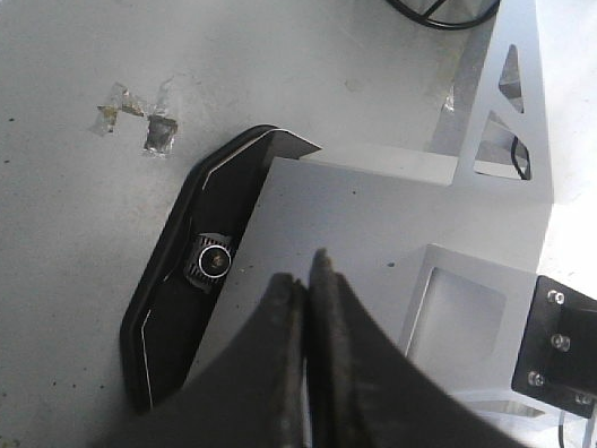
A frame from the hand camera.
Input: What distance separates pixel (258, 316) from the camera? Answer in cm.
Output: 10.6 centimetres
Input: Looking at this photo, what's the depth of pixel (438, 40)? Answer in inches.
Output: 49.3 inches
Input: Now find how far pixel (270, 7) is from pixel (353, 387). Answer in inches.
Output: 43.8 inches
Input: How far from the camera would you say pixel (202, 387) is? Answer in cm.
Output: 7.8 centimetres
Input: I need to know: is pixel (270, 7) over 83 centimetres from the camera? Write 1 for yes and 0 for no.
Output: 1
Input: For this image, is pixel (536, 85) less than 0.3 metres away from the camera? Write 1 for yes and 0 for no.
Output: 0
